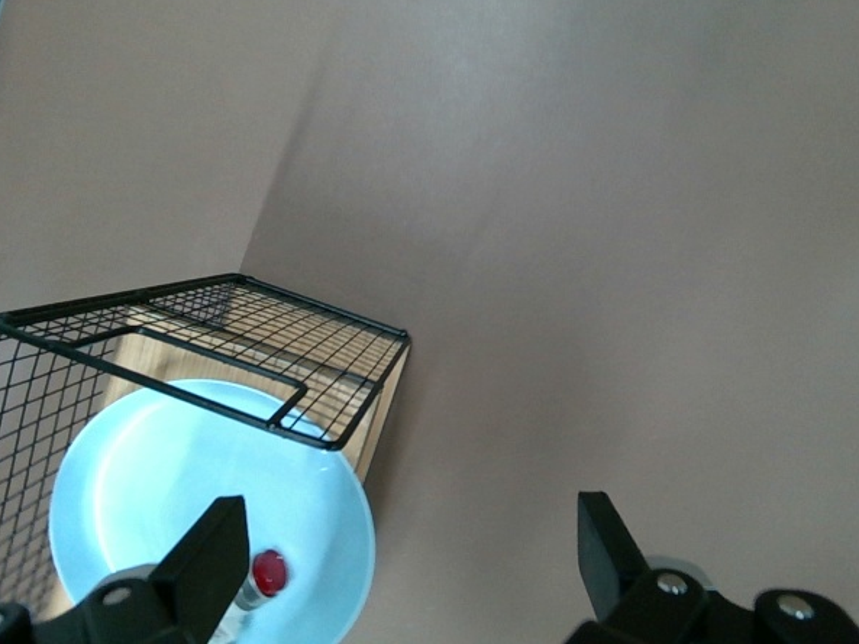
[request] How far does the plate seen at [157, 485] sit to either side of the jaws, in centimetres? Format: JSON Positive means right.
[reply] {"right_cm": -15.6}
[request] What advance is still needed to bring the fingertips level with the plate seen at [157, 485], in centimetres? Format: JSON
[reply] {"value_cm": 15.2}
